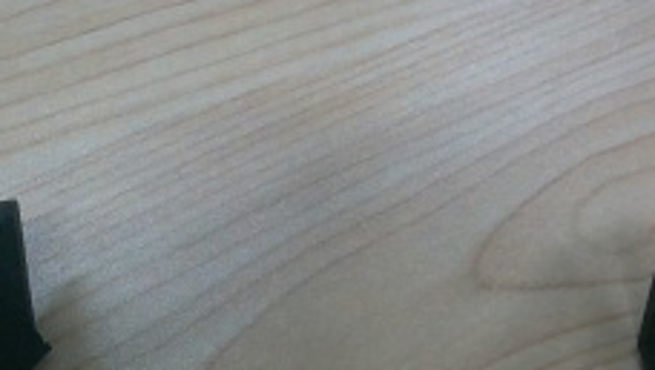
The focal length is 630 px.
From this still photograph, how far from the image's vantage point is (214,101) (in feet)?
0.372

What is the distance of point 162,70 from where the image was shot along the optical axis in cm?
11.6

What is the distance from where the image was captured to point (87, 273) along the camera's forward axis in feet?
0.319

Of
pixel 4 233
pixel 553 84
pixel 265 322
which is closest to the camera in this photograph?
pixel 4 233

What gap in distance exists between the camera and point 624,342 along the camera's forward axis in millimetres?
99

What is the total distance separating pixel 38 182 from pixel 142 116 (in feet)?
0.070

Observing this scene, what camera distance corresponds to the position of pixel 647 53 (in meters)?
0.126

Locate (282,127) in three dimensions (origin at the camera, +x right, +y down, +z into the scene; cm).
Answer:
(-0.8, -1.0, 11.2)

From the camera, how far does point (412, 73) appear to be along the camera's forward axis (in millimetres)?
120

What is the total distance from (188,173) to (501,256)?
0.054m

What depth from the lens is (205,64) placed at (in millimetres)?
117

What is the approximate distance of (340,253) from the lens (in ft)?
0.335

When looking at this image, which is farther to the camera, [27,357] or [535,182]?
[535,182]

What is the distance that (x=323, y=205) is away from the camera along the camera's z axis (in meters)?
0.106

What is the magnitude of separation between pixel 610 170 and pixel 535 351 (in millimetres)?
37

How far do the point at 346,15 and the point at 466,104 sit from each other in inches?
1.17

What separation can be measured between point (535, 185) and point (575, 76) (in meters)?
0.026

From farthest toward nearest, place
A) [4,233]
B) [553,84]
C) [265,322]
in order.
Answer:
[553,84]
[265,322]
[4,233]

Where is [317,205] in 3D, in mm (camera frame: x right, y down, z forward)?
(-2, 3, 106)

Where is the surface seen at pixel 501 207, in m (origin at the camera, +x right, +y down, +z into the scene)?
(0.029, 0.004, 0.108)

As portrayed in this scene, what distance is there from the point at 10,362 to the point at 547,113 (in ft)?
0.319

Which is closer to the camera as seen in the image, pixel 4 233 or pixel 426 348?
pixel 4 233
